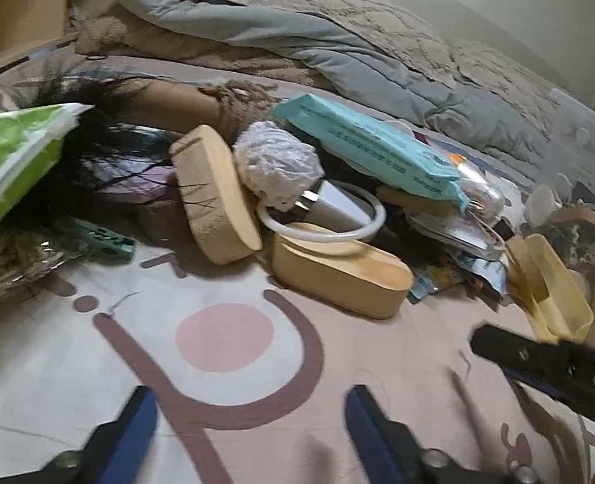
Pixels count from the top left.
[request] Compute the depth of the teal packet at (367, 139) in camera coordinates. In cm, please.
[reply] 21.0 centimeters, roughly.
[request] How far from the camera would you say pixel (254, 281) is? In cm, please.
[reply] Its depth is about 19.5 centimeters.
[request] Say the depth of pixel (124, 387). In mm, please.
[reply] About 121 millimeters.
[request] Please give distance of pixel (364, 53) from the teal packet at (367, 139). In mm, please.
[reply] About 552 millimeters.
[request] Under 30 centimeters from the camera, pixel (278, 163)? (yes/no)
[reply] Yes.
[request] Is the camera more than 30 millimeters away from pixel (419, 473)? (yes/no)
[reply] Yes.
